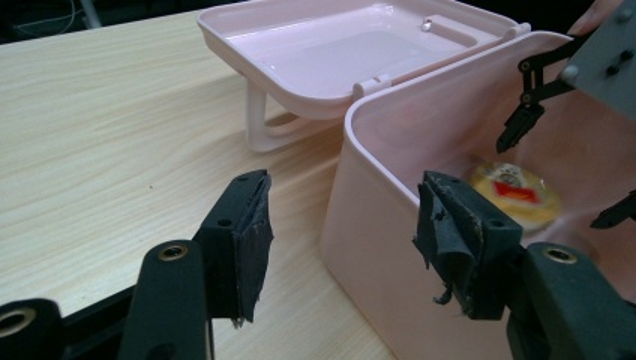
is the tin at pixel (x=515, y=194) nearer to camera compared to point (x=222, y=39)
No
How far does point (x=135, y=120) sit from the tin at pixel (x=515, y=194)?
About 0.344 m
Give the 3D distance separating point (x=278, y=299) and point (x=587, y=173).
About 0.264 m
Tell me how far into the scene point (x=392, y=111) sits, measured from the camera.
About 0.182 m
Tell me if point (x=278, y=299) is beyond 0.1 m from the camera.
Yes
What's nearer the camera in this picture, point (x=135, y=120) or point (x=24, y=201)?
Point (x=24, y=201)
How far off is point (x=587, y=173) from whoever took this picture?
About 0.262 m
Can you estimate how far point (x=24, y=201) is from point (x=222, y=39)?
About 0.190 m
